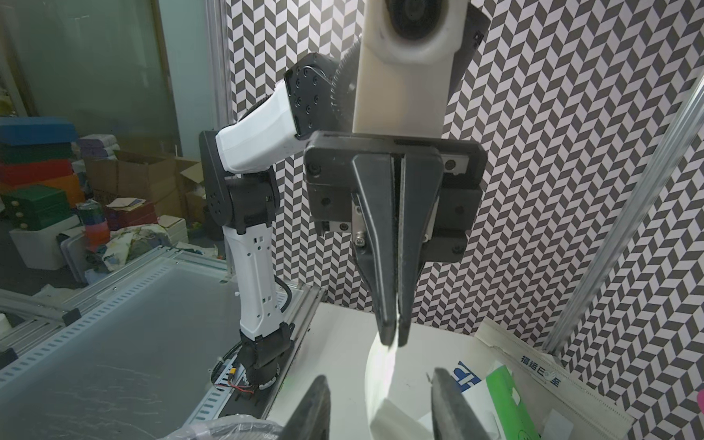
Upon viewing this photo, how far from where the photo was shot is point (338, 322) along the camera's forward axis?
2.478ft

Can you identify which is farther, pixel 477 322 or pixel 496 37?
pixel 477 322

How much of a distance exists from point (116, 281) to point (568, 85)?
1.194 meters

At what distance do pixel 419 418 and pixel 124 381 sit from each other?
0.608m

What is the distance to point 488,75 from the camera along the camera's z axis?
0.551m

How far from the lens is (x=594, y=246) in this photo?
0.626 m

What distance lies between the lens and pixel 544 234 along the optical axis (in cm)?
64.1

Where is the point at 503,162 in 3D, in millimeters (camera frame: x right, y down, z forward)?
(350, -121, 603)

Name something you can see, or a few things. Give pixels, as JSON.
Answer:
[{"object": "receipt", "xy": [380, 380]}]

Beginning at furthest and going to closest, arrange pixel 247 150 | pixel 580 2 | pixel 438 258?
pixel 580 2
pixel 247 150
pixel 438 258

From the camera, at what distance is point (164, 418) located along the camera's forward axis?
482 mm

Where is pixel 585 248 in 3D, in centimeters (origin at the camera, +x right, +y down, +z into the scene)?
(57.6, 6.5, 63.2)

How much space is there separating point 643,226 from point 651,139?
0.176 m

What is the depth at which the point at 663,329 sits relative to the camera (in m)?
0.481

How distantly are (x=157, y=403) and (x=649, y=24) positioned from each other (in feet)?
3.667

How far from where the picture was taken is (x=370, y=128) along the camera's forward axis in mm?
141

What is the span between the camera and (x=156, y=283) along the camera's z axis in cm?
77.5

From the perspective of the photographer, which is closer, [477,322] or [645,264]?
[645,264]
